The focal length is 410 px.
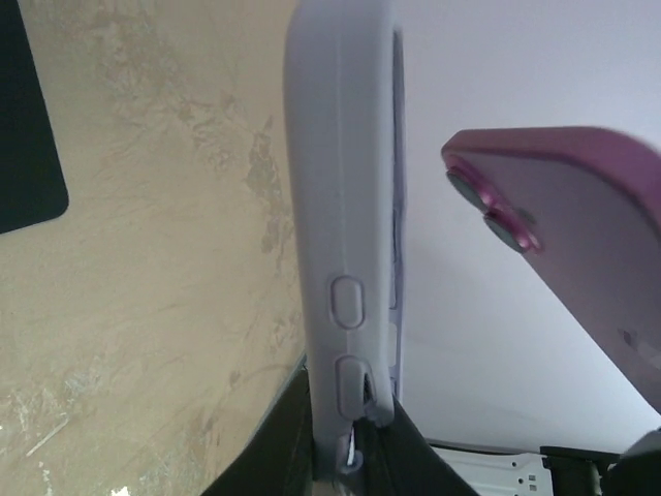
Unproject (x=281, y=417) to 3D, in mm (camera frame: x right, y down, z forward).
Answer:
(-9, 29, 69)

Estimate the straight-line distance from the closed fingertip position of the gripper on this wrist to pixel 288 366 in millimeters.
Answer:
509

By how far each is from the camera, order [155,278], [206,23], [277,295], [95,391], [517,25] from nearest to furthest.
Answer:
[95,391] < [155,278] < [206,23] < [277,295] < [517,25]

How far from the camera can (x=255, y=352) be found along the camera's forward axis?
0.476 meters

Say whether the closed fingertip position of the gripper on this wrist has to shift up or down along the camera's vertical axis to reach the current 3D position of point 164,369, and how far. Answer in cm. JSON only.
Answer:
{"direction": "down", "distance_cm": 6.0}

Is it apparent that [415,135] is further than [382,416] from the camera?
Yes

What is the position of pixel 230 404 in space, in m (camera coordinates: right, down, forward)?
(-0.106, 0.162, 0.419)

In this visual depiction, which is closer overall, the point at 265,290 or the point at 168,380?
the point at 168,380

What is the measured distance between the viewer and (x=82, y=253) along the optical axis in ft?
0.787

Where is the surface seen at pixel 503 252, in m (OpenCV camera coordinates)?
(0.303, 0.006, 0.711)

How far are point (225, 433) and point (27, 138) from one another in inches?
12.74

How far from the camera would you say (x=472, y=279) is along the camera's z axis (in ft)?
2.427

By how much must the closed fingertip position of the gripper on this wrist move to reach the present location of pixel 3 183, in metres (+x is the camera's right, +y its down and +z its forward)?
(-0.156, -0.065, 0.093)

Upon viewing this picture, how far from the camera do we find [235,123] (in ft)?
1.384

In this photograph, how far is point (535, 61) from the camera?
24.12 inches

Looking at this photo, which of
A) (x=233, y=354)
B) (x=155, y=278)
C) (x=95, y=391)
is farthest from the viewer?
(x=233, y=354)

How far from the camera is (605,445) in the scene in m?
0.775

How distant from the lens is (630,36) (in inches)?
22.66

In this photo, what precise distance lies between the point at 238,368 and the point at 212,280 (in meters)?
0.113

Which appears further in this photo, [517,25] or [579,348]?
[579,348]

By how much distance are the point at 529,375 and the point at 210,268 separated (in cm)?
67.6

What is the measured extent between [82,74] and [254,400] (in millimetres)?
373

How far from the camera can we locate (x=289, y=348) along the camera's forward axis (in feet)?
1.921

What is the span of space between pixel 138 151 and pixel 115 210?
0.049m

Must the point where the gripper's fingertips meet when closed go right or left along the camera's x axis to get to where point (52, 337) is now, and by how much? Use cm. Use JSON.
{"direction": "left", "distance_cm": 15.6}

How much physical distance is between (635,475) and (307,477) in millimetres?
175

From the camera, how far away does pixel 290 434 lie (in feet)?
0.210
